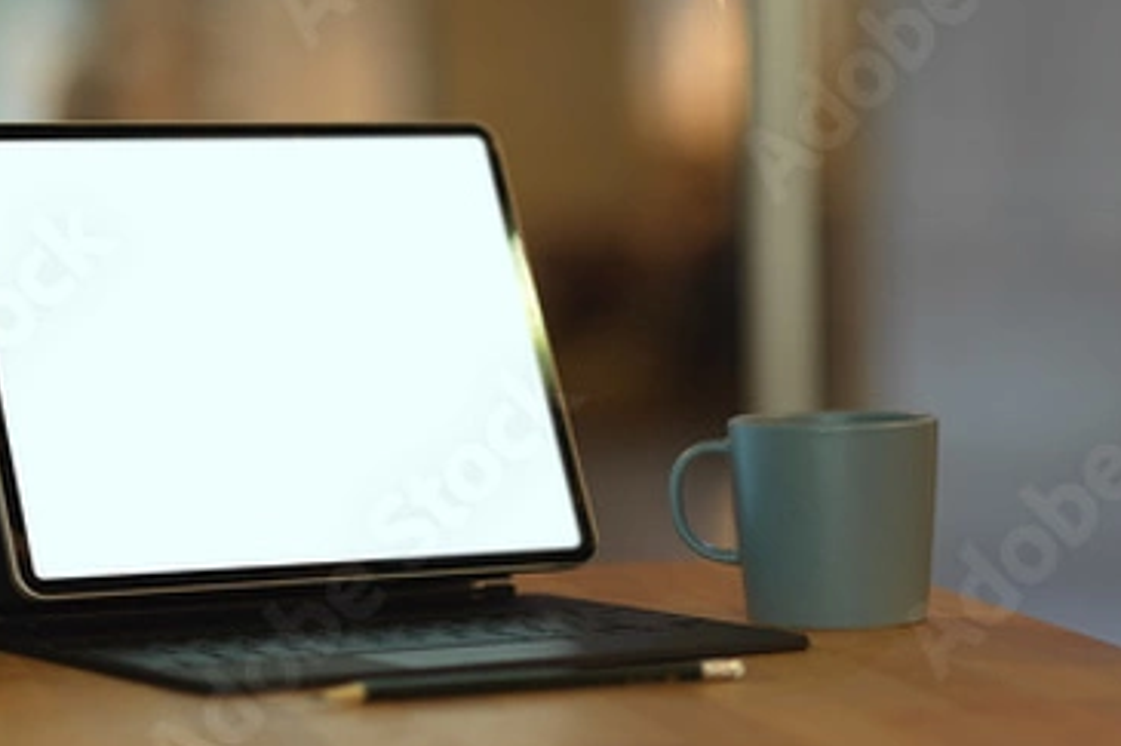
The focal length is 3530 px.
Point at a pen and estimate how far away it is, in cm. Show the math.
Position in the image: (529, 679)
Opposite edges: (327, 692), (744, 667)
Span in the image = √((744 - 327)² + (692 - 667)²) = 418 px
Physical span ≈ 16.9 cm
Depth = focal length × physical span / span in the image = 3530 × 16.9 / 418 = 142.7 cm
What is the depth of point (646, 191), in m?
1.918
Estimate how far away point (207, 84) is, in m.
1.831
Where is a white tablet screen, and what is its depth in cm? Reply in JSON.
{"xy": [259, 354], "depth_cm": 167.1}
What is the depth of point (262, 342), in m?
1.674
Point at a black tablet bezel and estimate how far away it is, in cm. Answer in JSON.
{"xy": [210, 578], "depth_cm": 161.5}
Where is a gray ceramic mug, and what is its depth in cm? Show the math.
Position in the image: (827, 514)
Opposite edges: (671, 471), (932, 547)
Span in the image = √((932 - 671)² + (547 - 471)²) = 272 px
Physical span ≈ 12.3 cm
Depth = focal length × physical span / span in the image = 3530 × 12.3 / 272 = 159.6 cm
